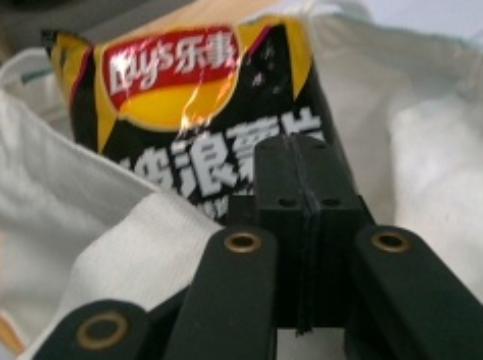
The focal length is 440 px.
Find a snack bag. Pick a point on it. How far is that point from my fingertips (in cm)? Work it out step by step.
Where the fingertips would meet: at (283, 171), depth ≈ 11.2 cm
Snack bag: at (184, 92), depth ≈ 17.3 cm
Forward = object depth - fingertip depth = 17.3 - 11.2 = 6.1 cm
Right of the fingertips ≈ -3.3 cm
Down from the fingertips ≈ -2.7 cm
Distance = sqrt(forward^2 + right^2 + down^2) = sqrt(6.1^2 + (-3.3)^2 + (-2.7)^2) = 7.4 cm
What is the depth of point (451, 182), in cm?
20.0
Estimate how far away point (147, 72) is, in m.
0.175
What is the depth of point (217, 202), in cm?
16.3
